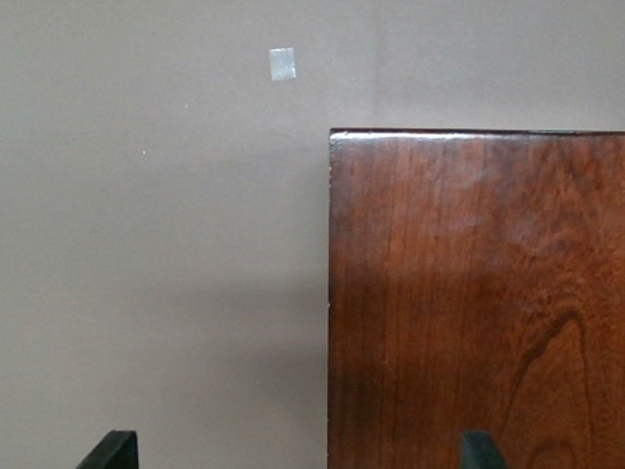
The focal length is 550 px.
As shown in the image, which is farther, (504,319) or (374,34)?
(374,34)

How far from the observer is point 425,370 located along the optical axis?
1.161ft

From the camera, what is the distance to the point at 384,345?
1.161 ft

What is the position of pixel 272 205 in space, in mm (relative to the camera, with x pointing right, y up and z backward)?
(-40, 29, -560)

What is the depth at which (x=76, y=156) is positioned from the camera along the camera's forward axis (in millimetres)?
569

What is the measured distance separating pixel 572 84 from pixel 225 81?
34.1 cm

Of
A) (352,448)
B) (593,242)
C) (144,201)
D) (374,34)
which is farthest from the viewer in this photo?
(144,201)

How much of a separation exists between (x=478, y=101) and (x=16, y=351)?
553mm

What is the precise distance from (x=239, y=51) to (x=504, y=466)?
1.623ft

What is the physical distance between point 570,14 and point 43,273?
1.951ft

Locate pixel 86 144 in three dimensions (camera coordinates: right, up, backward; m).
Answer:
(-0.230, 0.091, -0.567)

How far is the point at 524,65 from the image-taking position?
526mm

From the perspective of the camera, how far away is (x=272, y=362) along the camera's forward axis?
1.902 ft

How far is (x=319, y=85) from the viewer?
0.543 meters

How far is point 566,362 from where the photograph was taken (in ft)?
1.136

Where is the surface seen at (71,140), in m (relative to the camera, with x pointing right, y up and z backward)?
(-0.245, 0.096, -0.567)

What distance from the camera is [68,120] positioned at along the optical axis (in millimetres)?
565

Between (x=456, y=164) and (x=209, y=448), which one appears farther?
(x=209, y=448)

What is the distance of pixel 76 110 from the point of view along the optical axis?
56.3 cm

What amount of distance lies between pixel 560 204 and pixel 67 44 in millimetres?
487

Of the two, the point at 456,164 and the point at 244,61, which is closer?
the point at 456,164

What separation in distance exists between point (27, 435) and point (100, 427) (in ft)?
0.280

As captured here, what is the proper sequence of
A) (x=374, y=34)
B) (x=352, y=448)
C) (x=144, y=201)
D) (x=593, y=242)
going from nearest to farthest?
(x=593, y=242) → (x=352, y=448) → (x=374, y=34) → (x=144, y=201)
